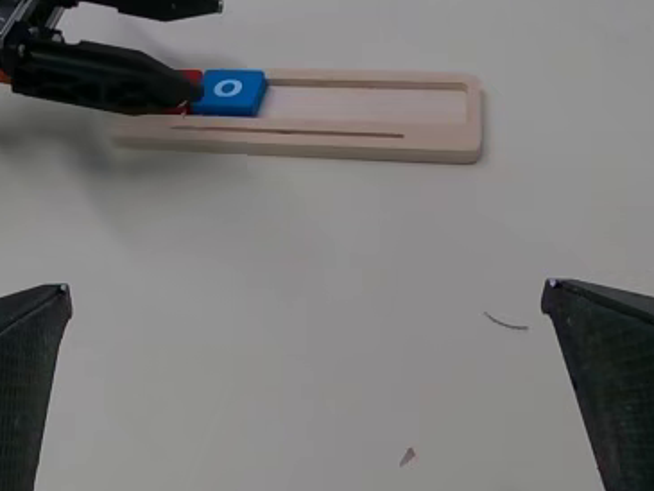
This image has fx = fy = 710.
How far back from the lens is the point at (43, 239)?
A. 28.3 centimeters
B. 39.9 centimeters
A. 28.3 centimeters
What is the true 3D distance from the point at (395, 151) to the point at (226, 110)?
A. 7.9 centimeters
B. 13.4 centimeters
A. 7.9 centimeters
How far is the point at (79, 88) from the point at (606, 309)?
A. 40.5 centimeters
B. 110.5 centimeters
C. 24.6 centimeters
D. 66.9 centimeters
C. 24.6 centimeters
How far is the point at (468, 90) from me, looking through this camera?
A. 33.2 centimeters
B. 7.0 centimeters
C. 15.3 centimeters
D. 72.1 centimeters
A. 33.2 centimeters
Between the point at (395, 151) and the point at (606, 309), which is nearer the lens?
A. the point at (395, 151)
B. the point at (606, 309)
B. the point at (606, 309)
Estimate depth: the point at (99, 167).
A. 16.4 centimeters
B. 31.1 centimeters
B. 31.1 centimeters
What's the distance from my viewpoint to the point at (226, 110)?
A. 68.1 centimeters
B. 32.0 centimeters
B. 32.0 centimeters
